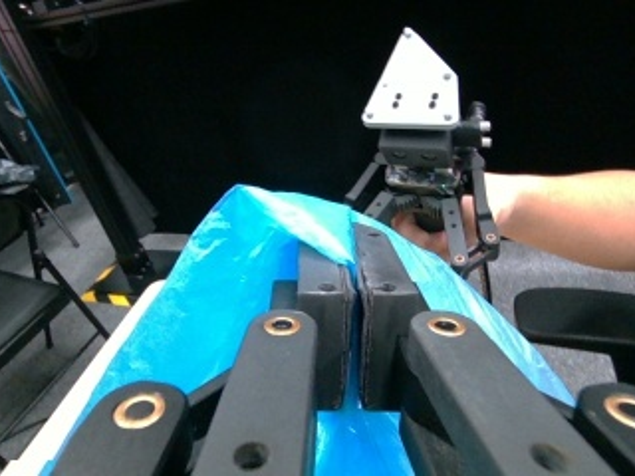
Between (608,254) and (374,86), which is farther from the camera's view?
(374,86)

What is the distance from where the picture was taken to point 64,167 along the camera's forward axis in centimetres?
240.6

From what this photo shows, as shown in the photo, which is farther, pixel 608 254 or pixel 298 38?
pixel 298 38

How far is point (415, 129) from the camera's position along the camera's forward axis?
0.880 ft

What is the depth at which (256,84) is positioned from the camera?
50.54 inches

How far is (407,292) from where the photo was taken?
0.081m

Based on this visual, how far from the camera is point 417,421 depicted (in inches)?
3.05

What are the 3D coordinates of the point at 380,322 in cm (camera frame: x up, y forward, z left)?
(-1.6, 8.1, -1.2)

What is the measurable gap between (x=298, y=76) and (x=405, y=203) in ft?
3.440

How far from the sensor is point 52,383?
57.02 inches

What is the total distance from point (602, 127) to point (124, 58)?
1395 mm

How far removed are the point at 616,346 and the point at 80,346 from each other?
1.664 meters

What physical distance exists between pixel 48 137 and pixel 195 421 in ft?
8.902

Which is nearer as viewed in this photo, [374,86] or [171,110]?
[374,86]

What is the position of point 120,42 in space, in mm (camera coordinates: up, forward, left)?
(611, 1318, 617)

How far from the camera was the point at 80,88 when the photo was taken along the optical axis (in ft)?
4.844

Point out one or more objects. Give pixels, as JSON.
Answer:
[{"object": "thin blue film", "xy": [260, 258]}]

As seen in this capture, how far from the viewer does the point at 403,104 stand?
25.5 centimetres
